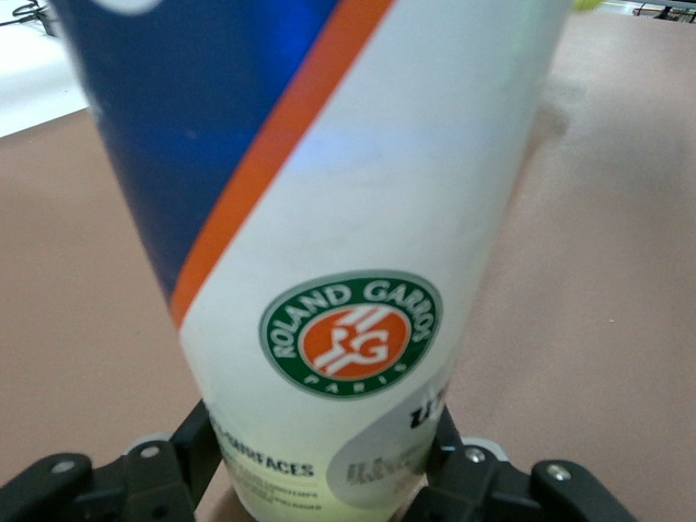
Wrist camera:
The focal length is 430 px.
pixel (x=673, y=498) z-depth (mm): 176
pixel (x=67, y=473) distance from pixel (x=341, y=289) (mm): 90
nearer to lens (pixel (x=341, y=289) / pixel (x=67, y=473)): pixel (x=341, y=289)
pixel (x=444, y=201) depth (mm): 60
pixel (x=14, y=337) depth (mm): 230
pixel (x=8, y=184) behind pixel (x=568, y=456) (depth) (mm): 154
pixel (x=444, y=201) ↔ pixel (x=568, y=456) distance (mm): 182
pixel (x=673, y=498) distance from pixel (x=14, y=337) (mm): 329
